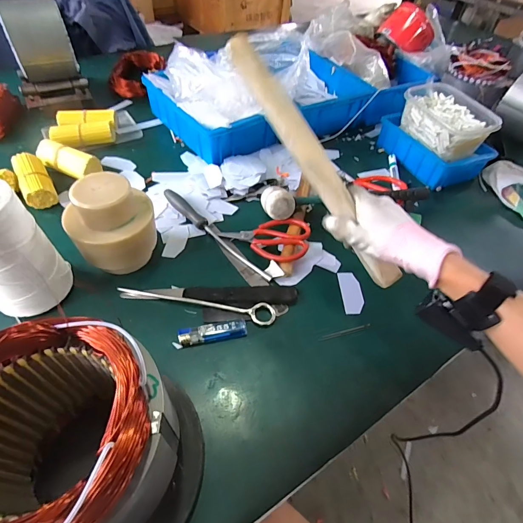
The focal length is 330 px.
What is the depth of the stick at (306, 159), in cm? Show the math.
Edges: (231, 38), (394, 282)
True span parallel to the image plane ≈ 34.3 cm
Span in the image = √((394 − 231)² + (282 − 38)²) = 293 px
Distance = focal length × true span / span in the image = 330 × 34.3 / 293 = 38.6 cm
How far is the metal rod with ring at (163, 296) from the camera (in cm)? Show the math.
Edges: (121, 296), (276, 312)
True span parallel to the image plane ≈ 21.3 cm
Span in the image = √((276 − 121)² + (312 − 296)²) = 156 px
Distance = focal length × true span / span in the image = 330 × 21.3 / 156 = 45.1 cm
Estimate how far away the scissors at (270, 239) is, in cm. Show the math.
Edges: (219, 235), (310, 227)
True span parallel to the image plane ≈ 14.4 cm
Span in the image = √((310 − 219)² + (235 − 227)²) = 91 px
Distance = focal length × true span / span in the image = 330 × 14.4 / 91 = 52.2 cm
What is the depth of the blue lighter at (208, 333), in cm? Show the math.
Edges: (177, 339), (246, 326)
True span parallel to the image plane ≈ 9.1 cm
Span in the image = √((246 − 177)² + (339 − 326)²) = 70 px
Distance = focal length × true span / span in the image = 330 × 9.1 / 70 = 42.9 cm
